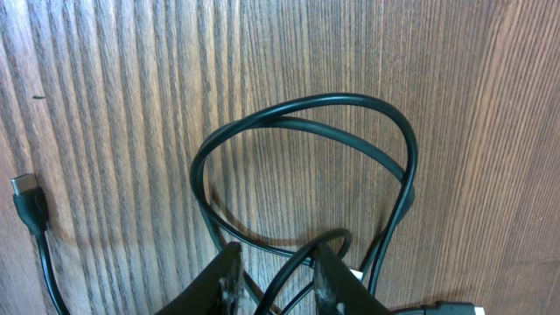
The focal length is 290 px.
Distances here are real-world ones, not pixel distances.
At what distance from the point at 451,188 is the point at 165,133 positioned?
16.2 cm

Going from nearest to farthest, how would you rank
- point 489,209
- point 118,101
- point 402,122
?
1. point 118,101
2. point 402,122
3. point 489,209

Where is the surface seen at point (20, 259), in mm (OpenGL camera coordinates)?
(-129, -50, -140)

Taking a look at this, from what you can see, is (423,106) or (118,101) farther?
(423,106)

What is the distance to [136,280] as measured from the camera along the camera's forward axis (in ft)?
0.504

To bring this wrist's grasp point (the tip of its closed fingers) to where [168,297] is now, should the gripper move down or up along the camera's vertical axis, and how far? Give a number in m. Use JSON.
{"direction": "down", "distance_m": 0.046}

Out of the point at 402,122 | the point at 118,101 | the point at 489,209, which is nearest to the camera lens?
the point at 118,101

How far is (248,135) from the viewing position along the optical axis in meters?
0.137

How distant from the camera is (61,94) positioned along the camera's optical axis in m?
0.119

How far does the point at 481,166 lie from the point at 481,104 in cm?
3.8

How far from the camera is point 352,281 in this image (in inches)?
2.67

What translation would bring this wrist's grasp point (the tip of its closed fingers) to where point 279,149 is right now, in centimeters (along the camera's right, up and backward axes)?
(0.1, 3.8, -4.6)

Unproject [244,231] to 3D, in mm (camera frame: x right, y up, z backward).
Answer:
(-19, -40, -154)

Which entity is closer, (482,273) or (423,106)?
(423,106)

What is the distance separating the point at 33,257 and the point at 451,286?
25.1 cm

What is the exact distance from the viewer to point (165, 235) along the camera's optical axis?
0.484 feet

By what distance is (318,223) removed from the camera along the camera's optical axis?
16.0cm

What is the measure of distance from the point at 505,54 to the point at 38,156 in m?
0.231

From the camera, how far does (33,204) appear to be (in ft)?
0.419

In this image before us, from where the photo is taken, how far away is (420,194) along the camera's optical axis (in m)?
0.165

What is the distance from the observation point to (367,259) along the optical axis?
174 mm

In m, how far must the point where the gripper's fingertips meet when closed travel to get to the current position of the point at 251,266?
0.074

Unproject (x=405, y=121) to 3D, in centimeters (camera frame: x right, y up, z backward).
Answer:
(6.4, 1.9, -14.4)

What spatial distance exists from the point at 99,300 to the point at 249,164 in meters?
0.114

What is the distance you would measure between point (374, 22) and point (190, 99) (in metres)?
0.091

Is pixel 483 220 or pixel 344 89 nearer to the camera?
pixel 344 89

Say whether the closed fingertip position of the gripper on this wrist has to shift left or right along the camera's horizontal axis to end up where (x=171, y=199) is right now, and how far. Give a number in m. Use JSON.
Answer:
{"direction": "left", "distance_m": 0.054}
